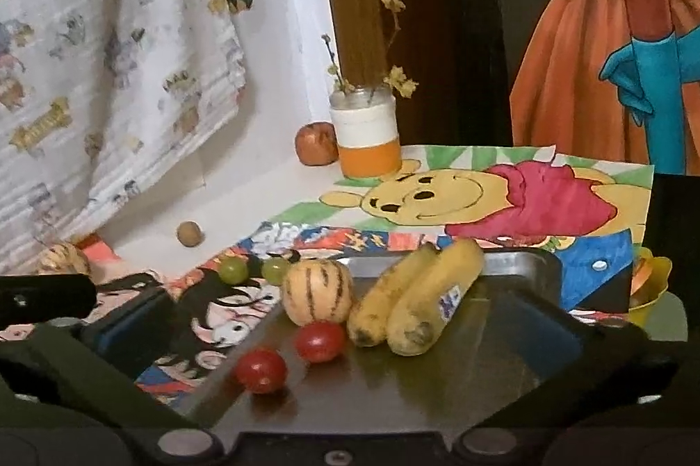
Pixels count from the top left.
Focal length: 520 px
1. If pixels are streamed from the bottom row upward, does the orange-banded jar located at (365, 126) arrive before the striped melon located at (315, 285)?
No
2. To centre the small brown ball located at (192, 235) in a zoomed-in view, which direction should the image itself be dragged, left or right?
Right
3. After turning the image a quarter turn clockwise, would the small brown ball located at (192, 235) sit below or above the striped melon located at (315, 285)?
Above
